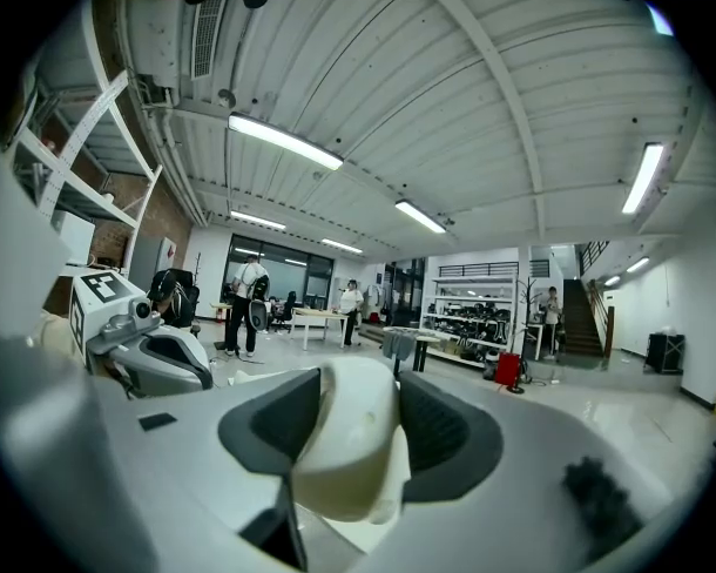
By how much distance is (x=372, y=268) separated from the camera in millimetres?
5378

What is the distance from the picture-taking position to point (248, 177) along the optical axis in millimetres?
2312

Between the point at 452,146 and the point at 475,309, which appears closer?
the point at 452,146

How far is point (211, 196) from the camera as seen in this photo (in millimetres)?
2762

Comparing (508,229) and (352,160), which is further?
(508,229)

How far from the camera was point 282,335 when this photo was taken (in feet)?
12.519

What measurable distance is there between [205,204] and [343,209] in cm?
323.6

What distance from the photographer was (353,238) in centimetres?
437.8

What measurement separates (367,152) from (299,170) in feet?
3.398

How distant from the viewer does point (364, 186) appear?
84.42 inches

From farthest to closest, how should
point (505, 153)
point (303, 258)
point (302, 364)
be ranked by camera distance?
point (303, 258) → point (302, 364) → point (505, 153)

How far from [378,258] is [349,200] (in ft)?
7.664

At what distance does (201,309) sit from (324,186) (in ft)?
13.724

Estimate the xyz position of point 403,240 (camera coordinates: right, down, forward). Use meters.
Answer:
(1.119, -1.148, 4.206)

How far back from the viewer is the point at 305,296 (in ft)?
16.324

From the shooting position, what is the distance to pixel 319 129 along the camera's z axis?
1.451 m

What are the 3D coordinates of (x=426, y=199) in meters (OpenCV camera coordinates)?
(1.073, -1.368, 2.480)

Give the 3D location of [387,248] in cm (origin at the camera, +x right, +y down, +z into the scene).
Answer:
(84.6, -107.9, 487.3)

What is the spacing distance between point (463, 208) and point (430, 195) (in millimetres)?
642

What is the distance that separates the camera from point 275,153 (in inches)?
70.64

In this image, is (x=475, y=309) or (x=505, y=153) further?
(x=475, y=309)

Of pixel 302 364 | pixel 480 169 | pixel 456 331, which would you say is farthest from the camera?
pixel 456 331

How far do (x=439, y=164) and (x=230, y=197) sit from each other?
344.5cm
